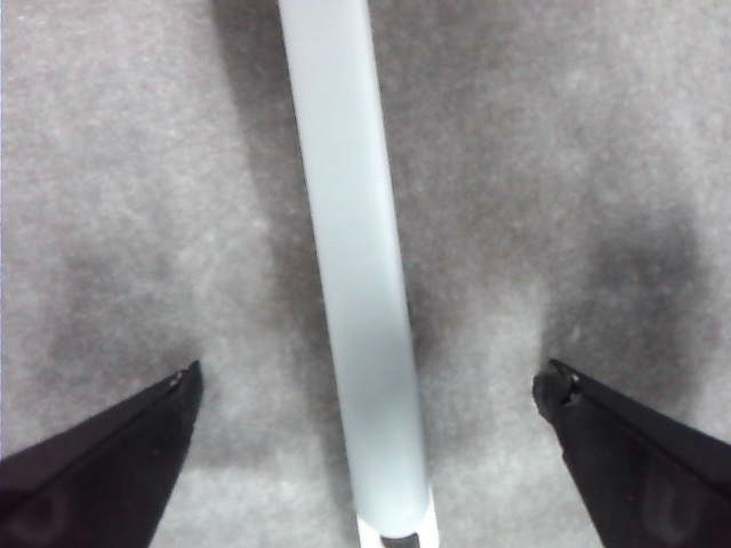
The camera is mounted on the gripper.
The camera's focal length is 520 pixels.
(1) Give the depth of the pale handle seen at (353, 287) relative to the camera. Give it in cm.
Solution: The pale handle seen at (353, 287) sits about 12.1 cm away.
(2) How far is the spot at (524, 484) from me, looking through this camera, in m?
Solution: I'd say 0.138 m.
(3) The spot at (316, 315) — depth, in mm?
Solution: 139 mm from the camera.
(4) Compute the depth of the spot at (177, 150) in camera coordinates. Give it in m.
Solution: The camera is 0.141 m from the spot at (177, 150).
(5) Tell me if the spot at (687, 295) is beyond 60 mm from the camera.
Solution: Yes.
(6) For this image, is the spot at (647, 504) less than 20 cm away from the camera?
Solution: Yes.
